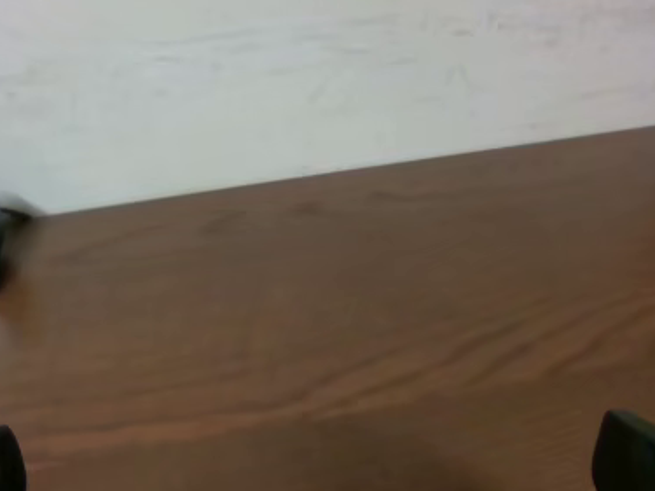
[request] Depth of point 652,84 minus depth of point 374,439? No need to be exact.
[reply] ~35 cm
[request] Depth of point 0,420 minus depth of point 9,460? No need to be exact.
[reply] ~24 cm
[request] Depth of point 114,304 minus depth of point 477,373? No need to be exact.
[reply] ~9 cm
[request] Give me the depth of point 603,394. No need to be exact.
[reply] ~32 cm
